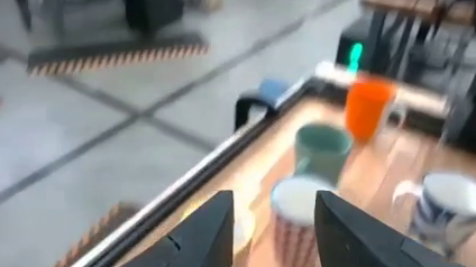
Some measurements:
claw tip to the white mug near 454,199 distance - 43.7 centimeters
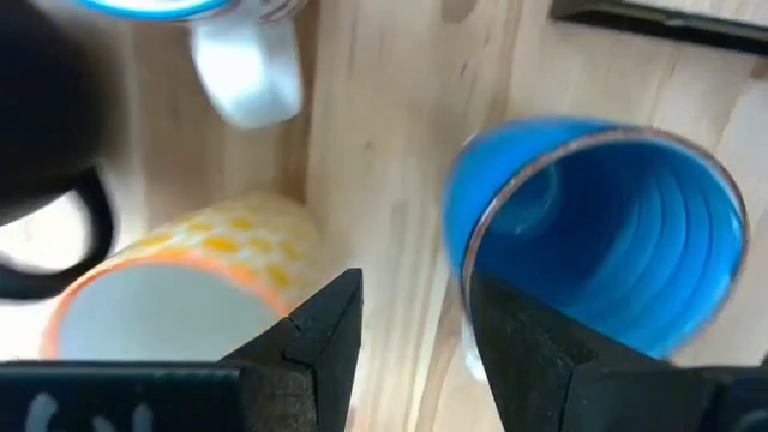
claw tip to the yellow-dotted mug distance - 6.6 centimeters
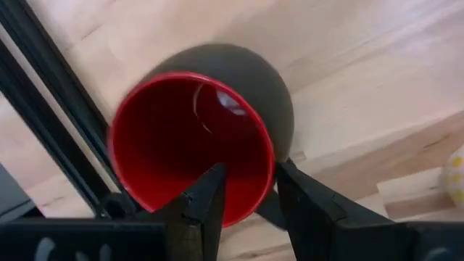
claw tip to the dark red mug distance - 10.2 centimeters
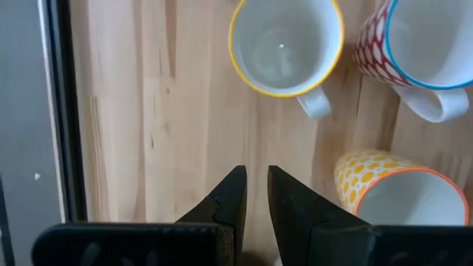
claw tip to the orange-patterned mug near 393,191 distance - 24.1 centimeters
